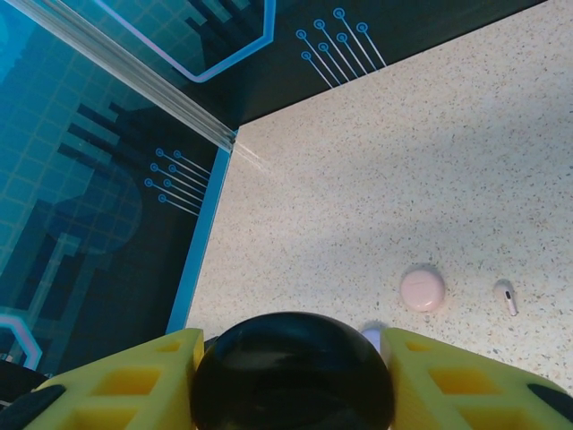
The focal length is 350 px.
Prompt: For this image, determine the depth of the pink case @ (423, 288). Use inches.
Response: 15.5 in

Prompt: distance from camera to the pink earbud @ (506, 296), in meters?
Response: 0.344 m

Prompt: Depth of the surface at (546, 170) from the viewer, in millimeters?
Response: 376 mm

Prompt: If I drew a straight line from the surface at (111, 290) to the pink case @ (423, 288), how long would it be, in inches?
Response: 21.7 in

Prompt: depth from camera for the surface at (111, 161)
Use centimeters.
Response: 67.8 cm

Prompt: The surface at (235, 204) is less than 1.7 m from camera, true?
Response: Yep

